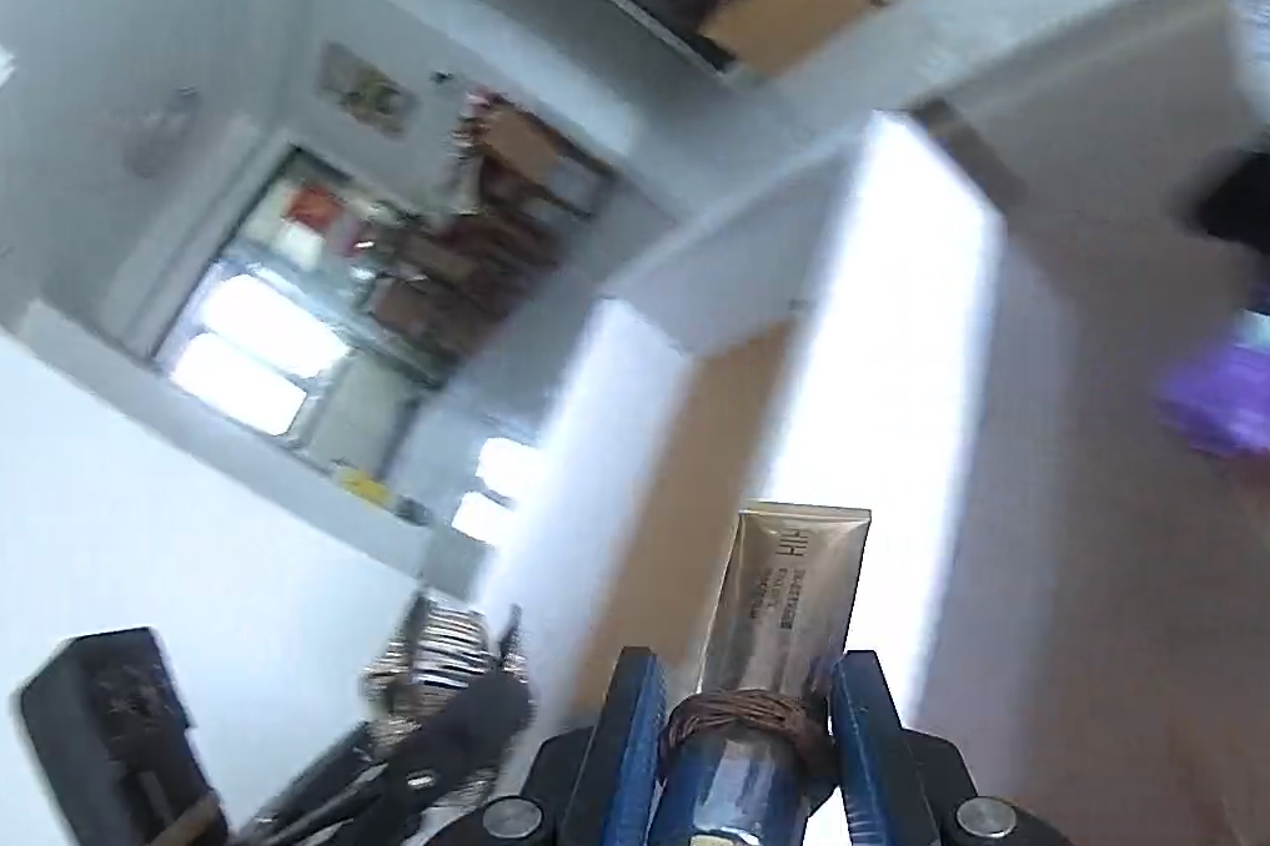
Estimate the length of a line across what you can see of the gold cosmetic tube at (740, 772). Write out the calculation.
Real size ≈ 2.1 cm
Opposite edges: (670, 757), (811, 788)
Size in pixels = √((811 - 670)² + (788 - 757)²) = 144 px
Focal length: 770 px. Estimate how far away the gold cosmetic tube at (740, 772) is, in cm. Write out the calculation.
Distance from the camera = focal length × real size / size in pixels = 770 × 2.1 / 144 = 11.2 cm
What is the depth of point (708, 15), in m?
3.06
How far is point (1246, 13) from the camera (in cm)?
32.5
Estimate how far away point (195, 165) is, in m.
3.79
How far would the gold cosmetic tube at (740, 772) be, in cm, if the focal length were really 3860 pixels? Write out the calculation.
Distance from the camera = focal length × real size / size in pixels = 3860 × 2.1 / 144 = 56.3 cm
